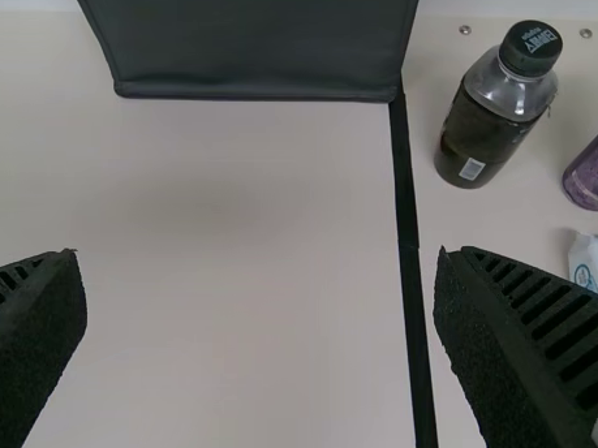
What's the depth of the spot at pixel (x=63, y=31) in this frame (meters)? 0.588
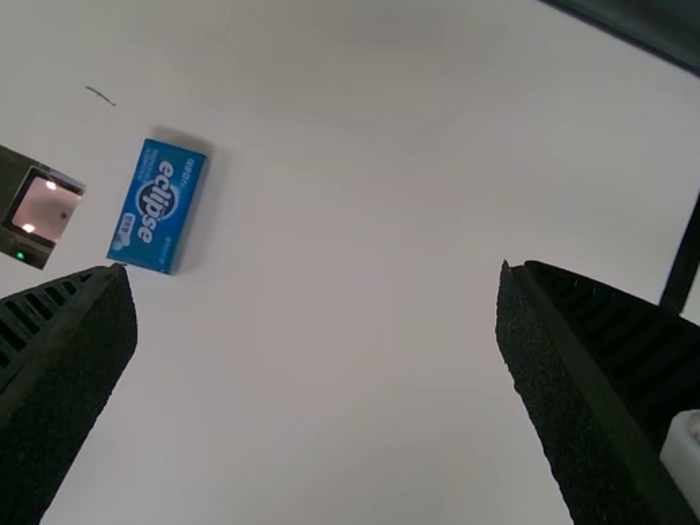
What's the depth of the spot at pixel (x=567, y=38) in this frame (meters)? 0.374
